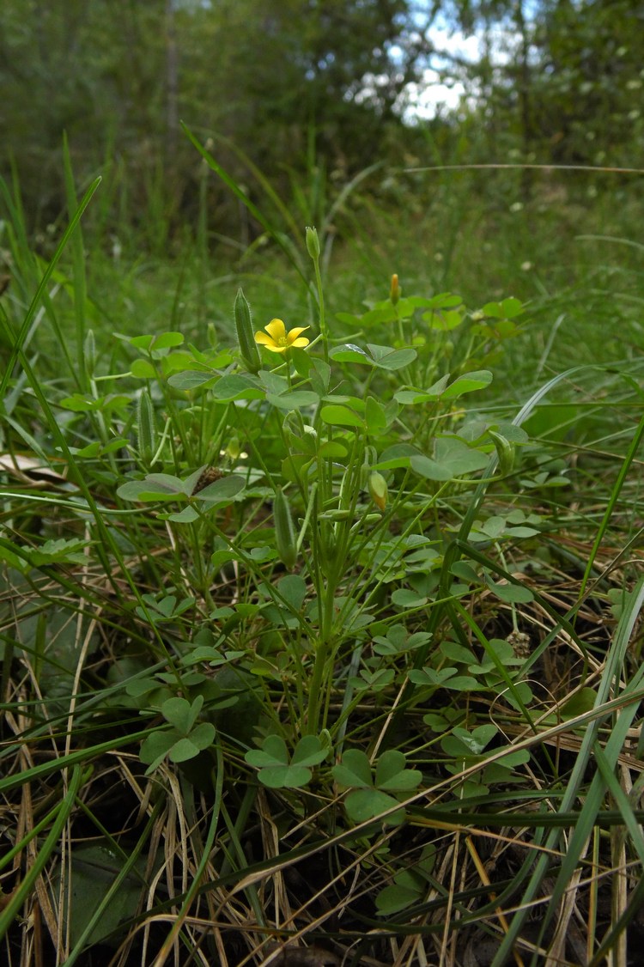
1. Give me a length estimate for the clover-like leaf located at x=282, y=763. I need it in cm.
About 1.7 cm.
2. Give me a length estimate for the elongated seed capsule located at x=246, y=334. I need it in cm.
About 2.0 cm.
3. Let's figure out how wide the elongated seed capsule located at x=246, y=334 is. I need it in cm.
About 0.4 cm.
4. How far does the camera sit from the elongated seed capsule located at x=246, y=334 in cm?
About 19.8 cm.
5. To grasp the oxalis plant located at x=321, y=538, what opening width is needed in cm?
About 10.8 cm.
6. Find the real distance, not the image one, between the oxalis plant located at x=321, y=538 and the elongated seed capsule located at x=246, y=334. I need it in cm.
About 5.3 cm.
